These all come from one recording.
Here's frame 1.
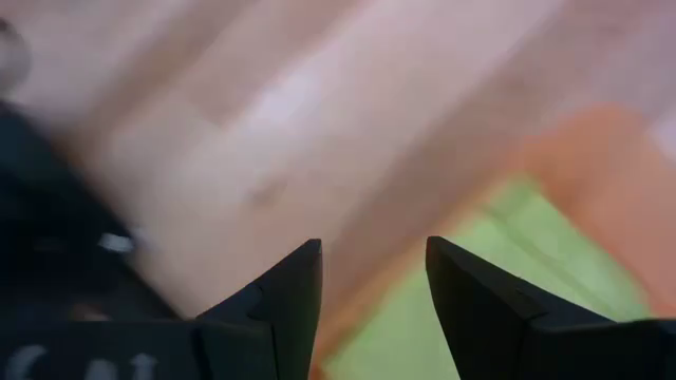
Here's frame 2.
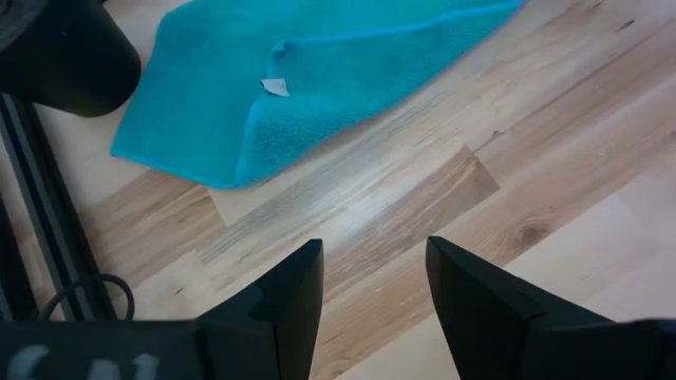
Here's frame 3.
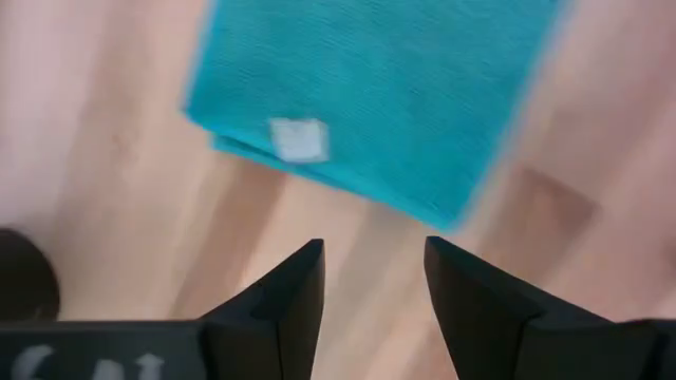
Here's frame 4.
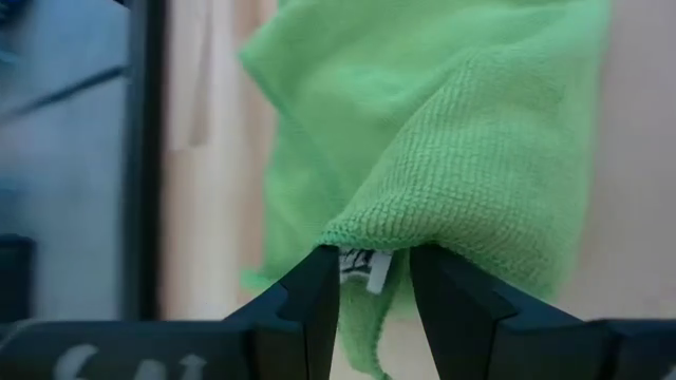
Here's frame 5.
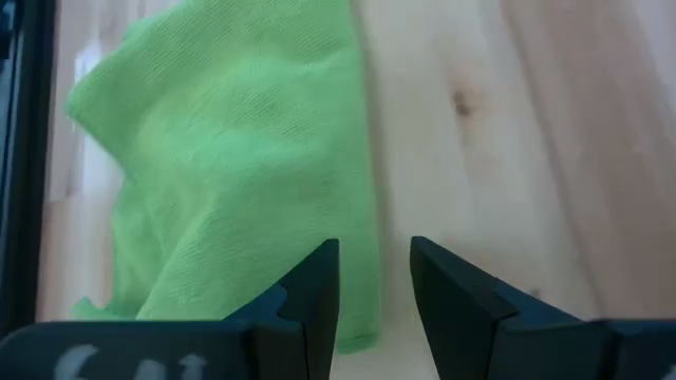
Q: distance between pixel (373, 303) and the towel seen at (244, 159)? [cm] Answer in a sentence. A string stretched from pixel (373, 303) to the towel seen at (244, 159) would measure 7 cm.
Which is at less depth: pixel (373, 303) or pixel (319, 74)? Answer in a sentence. Checking pixel (373, 303) against pixel (319, 74), the one with less depth is pixel (373, 303).
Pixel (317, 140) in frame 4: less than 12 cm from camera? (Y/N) N
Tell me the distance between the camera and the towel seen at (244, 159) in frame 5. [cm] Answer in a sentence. The depth of the towel seen at (244, 159) in frame 5 is 14 cm.
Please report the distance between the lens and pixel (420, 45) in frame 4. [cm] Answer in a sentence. Pixel (420, 45) in frame 4 is at a depth of 15 cm.
